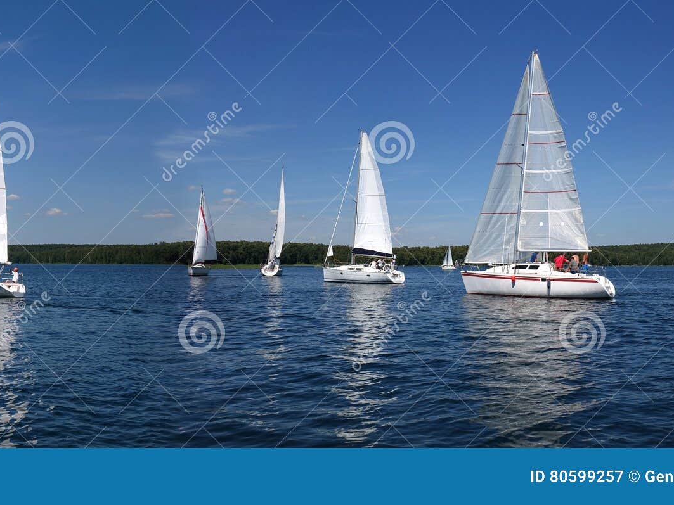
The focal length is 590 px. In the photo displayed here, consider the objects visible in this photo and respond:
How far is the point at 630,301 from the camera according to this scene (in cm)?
4285

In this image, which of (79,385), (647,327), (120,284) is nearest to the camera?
(79,385)

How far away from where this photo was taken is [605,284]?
40043 mm

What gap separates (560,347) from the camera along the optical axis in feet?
68.5

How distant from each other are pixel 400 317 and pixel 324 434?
20.6m

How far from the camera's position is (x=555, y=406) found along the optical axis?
1253 centimetres

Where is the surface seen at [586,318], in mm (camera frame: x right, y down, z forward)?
(12418, 3306, 30246)

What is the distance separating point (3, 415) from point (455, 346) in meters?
14.5

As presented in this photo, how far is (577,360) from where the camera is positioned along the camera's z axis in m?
18.5

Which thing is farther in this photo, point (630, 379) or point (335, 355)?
point (335, 355)

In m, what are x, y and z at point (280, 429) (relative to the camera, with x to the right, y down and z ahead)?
(-1.00, 3.14, 10.31)

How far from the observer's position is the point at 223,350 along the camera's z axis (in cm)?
1894

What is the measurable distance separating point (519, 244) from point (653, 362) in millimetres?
24588

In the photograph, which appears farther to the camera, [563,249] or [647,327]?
[563,249]

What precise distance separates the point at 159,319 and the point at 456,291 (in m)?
31.8

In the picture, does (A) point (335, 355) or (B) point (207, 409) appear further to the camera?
(A) point (335, 355)

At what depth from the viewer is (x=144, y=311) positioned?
32140mm

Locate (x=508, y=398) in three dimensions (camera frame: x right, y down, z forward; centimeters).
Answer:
(373, 319, 1310)

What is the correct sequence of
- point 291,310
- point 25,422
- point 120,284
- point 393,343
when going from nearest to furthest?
point 25,422 → point 393,343 → point 291,310 → point 120,284

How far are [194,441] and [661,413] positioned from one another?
9.18m

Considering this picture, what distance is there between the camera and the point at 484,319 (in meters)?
29.3

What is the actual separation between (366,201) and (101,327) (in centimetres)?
3853

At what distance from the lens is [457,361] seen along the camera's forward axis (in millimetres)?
17743
